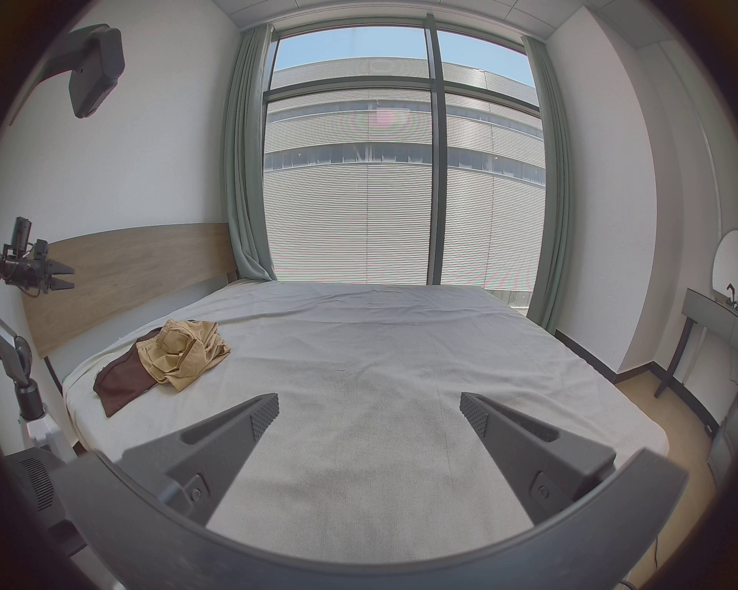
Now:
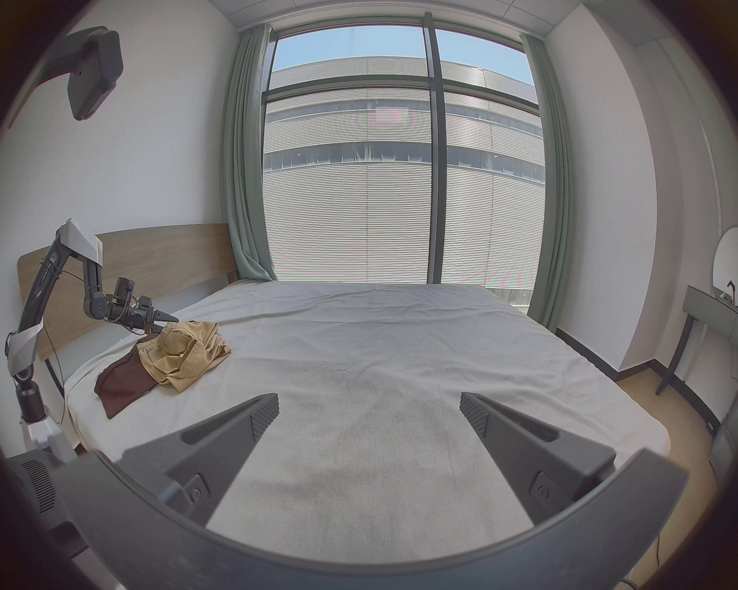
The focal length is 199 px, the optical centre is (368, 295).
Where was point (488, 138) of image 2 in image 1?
[489, 140]
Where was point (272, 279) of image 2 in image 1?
[272, 279]
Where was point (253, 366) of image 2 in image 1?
[252, 366]
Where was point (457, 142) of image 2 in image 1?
[457, 143]
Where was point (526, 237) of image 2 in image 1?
[526, 239]
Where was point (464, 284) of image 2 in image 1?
[463, 285]
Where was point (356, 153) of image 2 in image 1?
[357, 153]
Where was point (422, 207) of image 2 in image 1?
[422, 208]
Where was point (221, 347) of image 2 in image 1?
[221, 346]
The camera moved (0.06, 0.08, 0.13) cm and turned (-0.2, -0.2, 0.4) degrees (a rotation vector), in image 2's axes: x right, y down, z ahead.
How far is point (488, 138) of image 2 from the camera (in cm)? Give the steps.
Match in image 1: (489, 140)
Lens distortion: too large to triangulate
Depth ≈ 114.7 cm
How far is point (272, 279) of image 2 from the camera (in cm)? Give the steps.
Match in image 1: (272, 279)
Lens distortion: small
Without the rotation = (272, 279) rotated by (0.2, 0.2, -0.4) degrees = (273, 279)
Shift in x = 273 − 272 = 1 px, too small to triangulate
Depth ≈ 150.8 cm
